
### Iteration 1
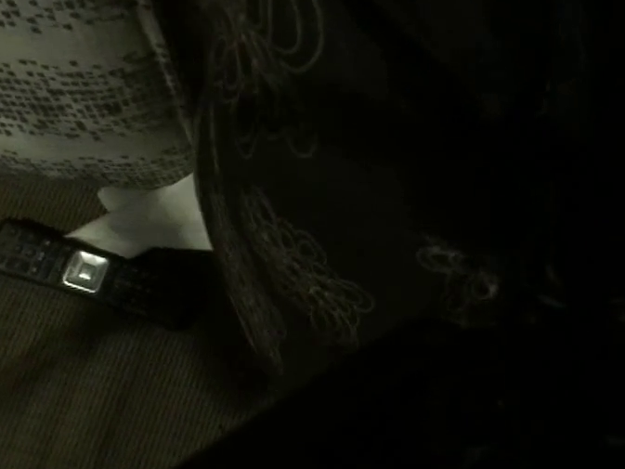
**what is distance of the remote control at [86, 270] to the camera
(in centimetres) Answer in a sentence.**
The distance between the camera and the remote control at [86, 270] comes out to 65.5 cm.


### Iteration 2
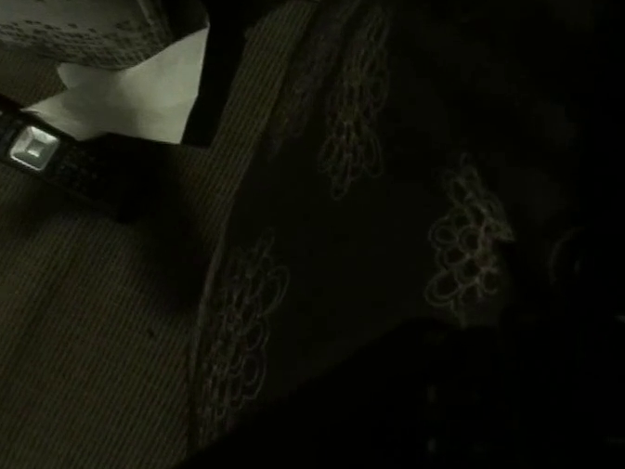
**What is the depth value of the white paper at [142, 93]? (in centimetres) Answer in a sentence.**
The z-distance from the camera to the white paper at [142, 93] is 60.7 cm.

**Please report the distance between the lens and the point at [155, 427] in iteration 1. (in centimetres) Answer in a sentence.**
Seen from the camera, the point at [155, 427] in iteration 1 lies at a depth of 64.0 cm.

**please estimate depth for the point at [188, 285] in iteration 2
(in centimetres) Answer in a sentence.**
In camera coordinates, the point at [188, 285] in iteration 2 has a depth of 59.7 cm.

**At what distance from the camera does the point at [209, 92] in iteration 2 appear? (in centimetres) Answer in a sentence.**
From the lens, the point at [209, 92] in iteration 2 is about 60.8 cm away.

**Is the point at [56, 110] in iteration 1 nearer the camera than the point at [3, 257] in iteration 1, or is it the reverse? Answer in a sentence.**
Of the point at [3, 257] in iteration 1 and the point at [56, 110] in iteration 1, the one nearer the lens is the point at [56, 110] in iteration 1.

